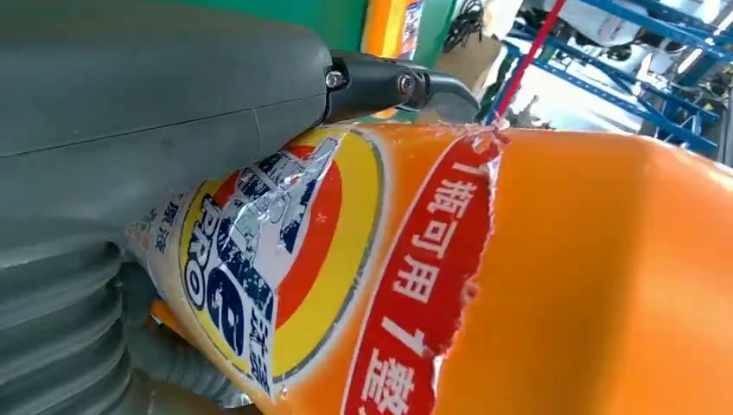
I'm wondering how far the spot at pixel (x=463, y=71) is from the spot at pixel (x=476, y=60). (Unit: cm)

4.0

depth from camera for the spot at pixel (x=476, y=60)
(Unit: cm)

87.9

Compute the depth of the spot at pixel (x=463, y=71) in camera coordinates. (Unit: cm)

88.4

